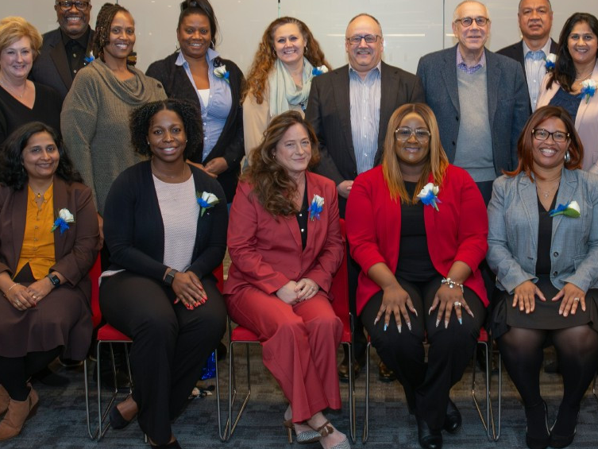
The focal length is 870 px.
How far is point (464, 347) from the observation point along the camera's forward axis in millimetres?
3588

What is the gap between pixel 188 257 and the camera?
400cm

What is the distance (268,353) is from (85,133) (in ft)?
5.26

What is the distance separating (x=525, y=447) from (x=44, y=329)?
2090 millimetres

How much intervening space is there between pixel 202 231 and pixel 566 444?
184cm

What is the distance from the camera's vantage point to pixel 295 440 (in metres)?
3.75

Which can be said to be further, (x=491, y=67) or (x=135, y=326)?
(x=491, y=67)

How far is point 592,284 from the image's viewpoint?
12.2 feet

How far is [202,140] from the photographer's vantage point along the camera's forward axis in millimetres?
4252

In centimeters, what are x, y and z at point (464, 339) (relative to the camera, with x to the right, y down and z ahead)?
(69, 48, 358)

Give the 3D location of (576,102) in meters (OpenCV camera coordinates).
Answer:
(1.43, -0.63, 4.40)

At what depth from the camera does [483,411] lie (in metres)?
4.05

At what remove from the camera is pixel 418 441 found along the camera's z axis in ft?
12.1

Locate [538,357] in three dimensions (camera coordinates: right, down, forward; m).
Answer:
(1.00, 0.56, 3.58)

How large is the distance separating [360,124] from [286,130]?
2.27 feet

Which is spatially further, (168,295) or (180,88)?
(180,88)

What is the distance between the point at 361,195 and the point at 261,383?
1.27 m

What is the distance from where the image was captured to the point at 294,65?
479cm

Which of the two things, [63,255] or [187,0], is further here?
[187,0]

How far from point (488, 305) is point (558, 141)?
80 cm

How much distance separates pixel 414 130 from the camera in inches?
151
